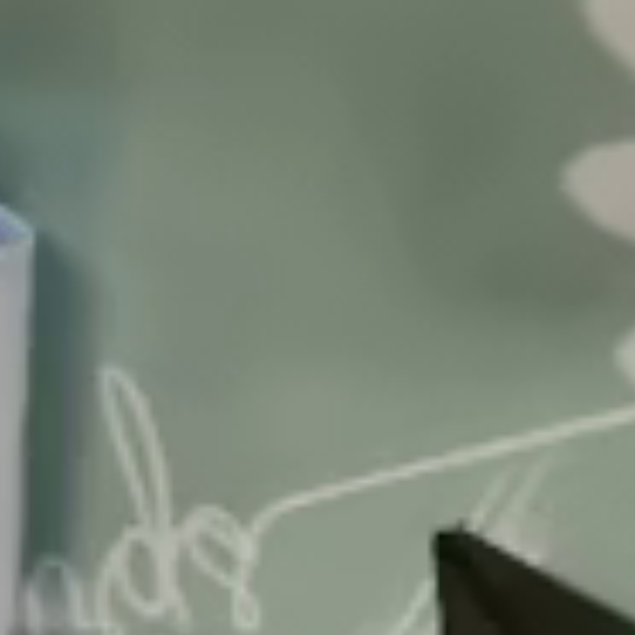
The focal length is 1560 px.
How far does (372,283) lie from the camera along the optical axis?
0.208 meters

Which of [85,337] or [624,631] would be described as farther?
[85,337]

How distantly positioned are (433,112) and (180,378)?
6.2 centimetres

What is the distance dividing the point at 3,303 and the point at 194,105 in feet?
0.140

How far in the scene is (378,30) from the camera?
188mm

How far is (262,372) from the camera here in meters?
0.222

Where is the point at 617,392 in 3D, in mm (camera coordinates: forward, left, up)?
(198, -36, -9)

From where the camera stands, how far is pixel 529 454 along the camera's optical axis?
0.686 feet

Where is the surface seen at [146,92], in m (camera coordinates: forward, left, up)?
(0.207, 0.023, 0.030)

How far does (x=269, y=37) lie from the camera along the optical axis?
194 millimetres

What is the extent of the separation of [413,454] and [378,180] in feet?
0.134

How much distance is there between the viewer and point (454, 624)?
192 mm

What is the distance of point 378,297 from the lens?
20.8 centimetres

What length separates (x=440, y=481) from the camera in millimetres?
218

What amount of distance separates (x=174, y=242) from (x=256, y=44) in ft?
0.114

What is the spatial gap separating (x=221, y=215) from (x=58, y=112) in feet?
0.091

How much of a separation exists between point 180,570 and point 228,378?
0.131 ft

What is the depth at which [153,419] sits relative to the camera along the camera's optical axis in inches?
9.32

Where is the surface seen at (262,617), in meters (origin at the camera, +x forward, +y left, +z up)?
(0.247, 0.009, -0.047)

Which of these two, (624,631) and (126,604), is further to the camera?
(126,604)
